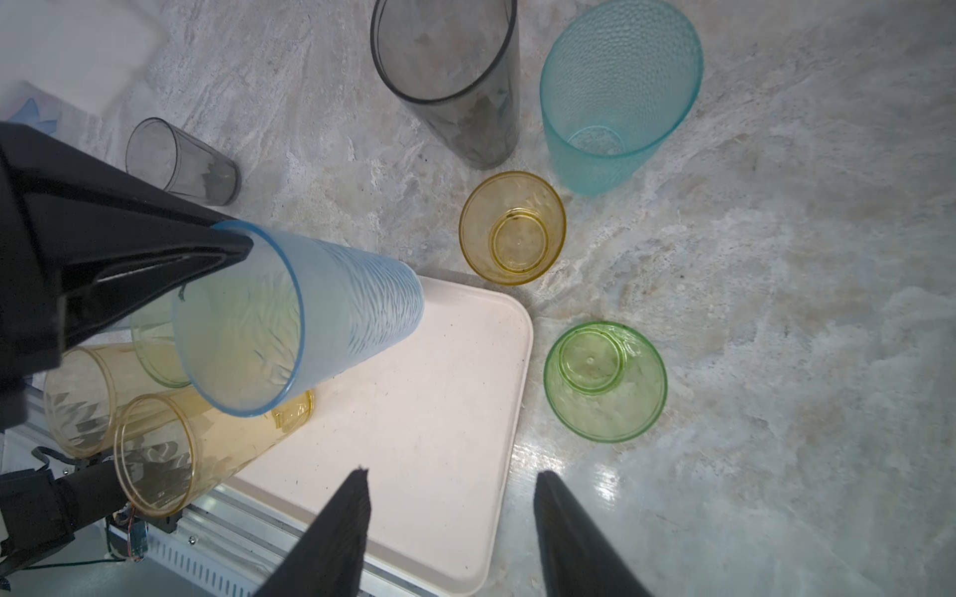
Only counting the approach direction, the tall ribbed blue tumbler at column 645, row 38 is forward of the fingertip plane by 0.169 meters.
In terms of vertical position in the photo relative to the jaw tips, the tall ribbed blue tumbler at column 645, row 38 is further up.
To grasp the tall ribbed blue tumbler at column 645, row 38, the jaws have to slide right.
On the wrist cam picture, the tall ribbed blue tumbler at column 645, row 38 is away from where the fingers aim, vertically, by 0.126 meters up.
